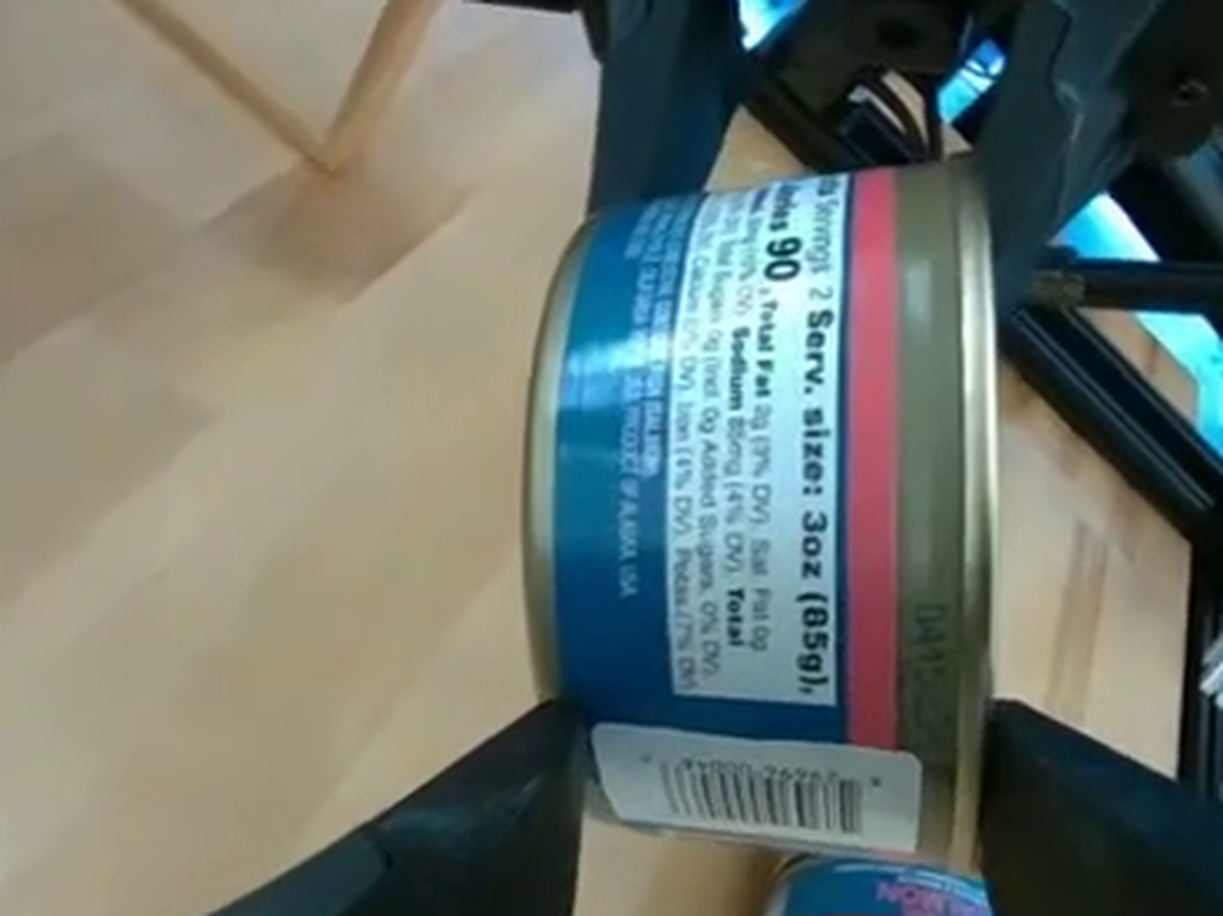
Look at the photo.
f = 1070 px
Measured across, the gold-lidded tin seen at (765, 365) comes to 46 mm.
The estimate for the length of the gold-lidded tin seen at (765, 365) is 69 mm.
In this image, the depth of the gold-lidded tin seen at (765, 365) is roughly 102 mm.
